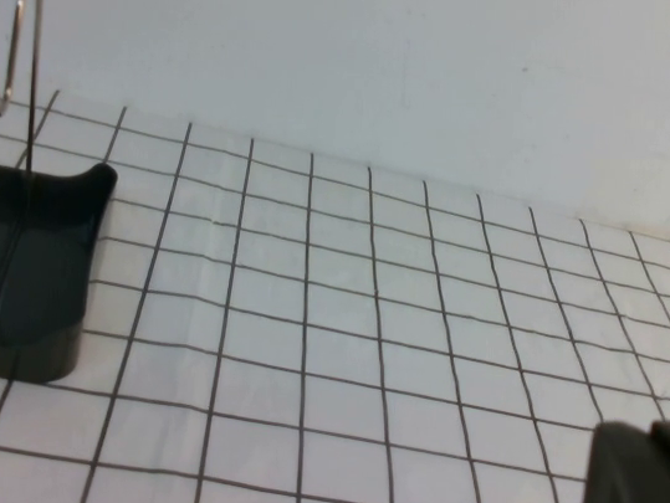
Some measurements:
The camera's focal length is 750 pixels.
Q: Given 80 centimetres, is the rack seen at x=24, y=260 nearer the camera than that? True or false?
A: True.
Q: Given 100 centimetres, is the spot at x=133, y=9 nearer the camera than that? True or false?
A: True.
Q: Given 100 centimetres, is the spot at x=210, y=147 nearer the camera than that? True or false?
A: True.
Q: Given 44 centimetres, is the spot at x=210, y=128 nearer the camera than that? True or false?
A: False.
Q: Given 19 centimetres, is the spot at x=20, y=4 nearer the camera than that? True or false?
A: False.
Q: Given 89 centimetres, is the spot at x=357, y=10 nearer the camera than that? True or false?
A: True.
